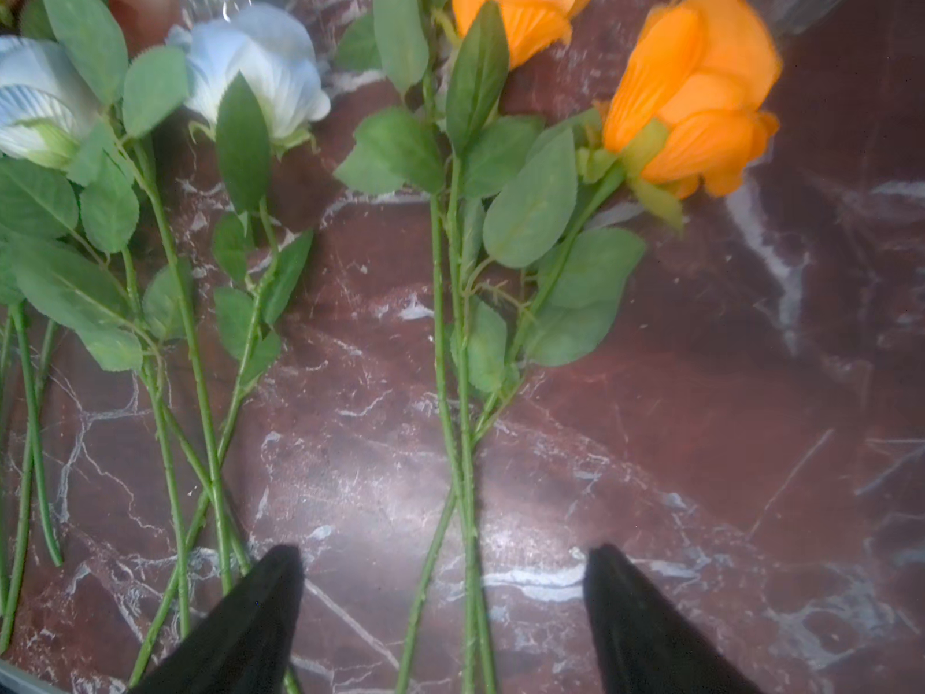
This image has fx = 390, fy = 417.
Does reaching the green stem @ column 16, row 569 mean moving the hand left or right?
left
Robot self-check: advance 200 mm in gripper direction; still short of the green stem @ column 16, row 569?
no
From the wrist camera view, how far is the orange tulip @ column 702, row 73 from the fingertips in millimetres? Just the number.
183
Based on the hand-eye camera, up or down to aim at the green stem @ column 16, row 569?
down
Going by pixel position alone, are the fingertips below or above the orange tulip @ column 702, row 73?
below
